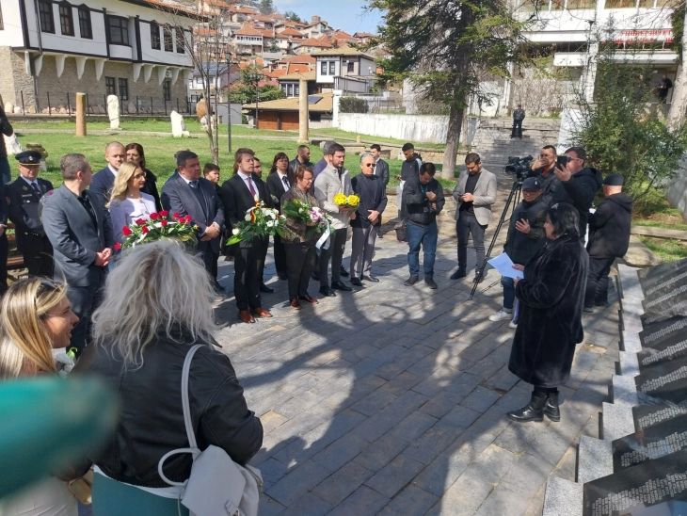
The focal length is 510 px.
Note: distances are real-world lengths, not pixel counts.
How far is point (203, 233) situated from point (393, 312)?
261 cm

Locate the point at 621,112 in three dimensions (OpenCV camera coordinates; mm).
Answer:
(6155, -3218, 11250)

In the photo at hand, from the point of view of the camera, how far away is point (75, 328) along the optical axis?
462cm

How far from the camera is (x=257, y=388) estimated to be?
474 centimetres

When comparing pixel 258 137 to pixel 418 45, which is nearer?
pixel 418 45

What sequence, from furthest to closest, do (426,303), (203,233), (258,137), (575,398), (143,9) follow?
(143,9)
(258,137)
(426,303)
(203,233)
(575,398)

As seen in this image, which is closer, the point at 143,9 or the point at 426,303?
the point at 426,303

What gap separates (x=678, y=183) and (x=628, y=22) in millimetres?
17191

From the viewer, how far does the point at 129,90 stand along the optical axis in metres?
37.8

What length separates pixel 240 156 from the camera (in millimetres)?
6309

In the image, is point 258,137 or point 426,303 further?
point 258,137

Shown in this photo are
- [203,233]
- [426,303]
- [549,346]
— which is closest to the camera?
[549,346]

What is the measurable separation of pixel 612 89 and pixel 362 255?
7.87m

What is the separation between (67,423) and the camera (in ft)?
5.42

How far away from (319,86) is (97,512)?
67.0 m

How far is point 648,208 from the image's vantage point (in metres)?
12.6

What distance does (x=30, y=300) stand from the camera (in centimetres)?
213

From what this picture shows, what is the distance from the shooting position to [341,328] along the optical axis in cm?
612

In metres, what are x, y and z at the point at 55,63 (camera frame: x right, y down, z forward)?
(-18.51, -12.51, 32.72)

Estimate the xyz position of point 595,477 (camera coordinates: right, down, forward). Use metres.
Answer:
(1.72, 1.50, 3.47)

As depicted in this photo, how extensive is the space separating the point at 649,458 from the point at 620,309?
3.90 meters

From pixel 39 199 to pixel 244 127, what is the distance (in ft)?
108

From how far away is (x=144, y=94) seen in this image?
38.8m
